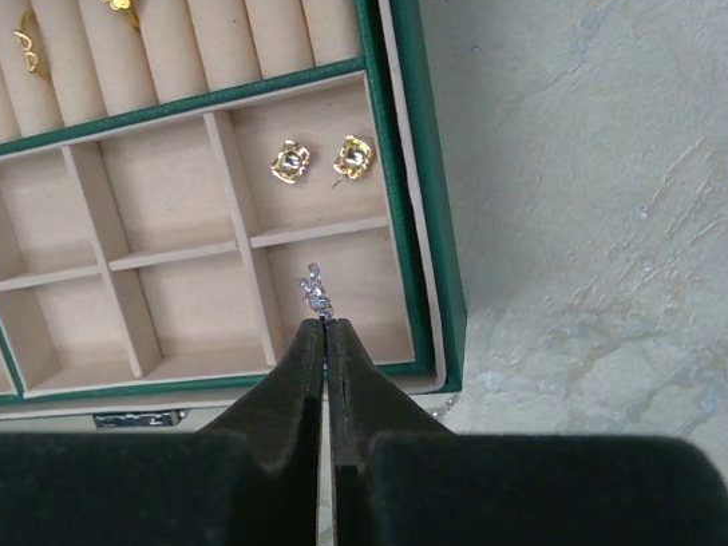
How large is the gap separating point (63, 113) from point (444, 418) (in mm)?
179

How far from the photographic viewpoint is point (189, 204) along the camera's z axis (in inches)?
7.41

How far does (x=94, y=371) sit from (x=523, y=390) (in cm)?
16.2

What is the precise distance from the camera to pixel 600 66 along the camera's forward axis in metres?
0.192

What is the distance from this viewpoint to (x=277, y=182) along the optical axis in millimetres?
180

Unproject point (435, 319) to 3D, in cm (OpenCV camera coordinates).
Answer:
(1.9, 1.3, 16.3)

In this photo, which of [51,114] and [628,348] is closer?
[51,114]

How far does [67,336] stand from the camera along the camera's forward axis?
21.2 centimetres

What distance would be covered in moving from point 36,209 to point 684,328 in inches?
9.19

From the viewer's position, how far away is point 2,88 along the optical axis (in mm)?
173

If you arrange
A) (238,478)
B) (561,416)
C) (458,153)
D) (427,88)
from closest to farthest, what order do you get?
1. (238,478)
2. (427,88)
3. (458,153)
4. (561,416)

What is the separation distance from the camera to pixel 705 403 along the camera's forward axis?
219 mm

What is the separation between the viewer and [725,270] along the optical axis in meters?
0.204

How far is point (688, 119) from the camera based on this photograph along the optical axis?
0.632 feet

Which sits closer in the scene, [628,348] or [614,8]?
[614,8]

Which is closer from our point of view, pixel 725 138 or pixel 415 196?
pixel 415 196

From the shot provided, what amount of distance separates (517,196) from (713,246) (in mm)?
67

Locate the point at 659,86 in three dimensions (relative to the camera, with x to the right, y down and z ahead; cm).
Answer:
(9.5, -6.0, 19.1)

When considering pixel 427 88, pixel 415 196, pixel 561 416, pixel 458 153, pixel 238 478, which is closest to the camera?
pixel 238 478

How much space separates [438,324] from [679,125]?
107mm

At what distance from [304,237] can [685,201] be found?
0.425ft

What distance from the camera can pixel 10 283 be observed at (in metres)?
0.192

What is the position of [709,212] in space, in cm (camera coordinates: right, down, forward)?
(11.5, -2.0, 20.0)
